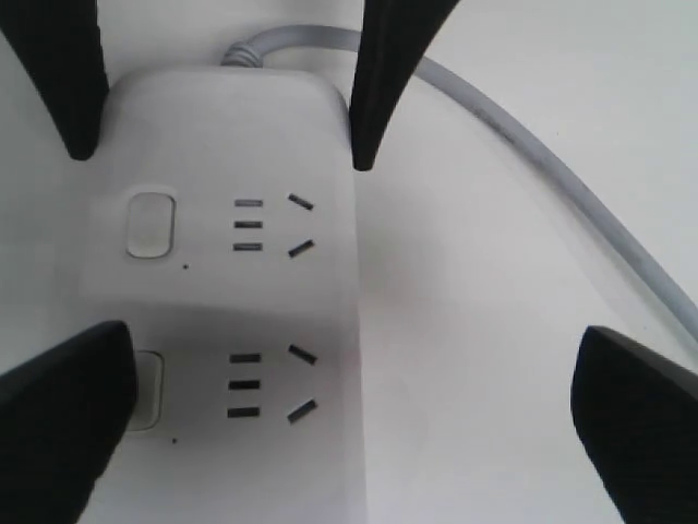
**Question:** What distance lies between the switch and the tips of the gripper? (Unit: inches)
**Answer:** ~2.0 in

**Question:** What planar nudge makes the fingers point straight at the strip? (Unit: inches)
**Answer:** Left by 1.5 in, up by 2.0 in

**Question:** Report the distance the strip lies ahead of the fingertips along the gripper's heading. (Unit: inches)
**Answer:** ~2.4 in

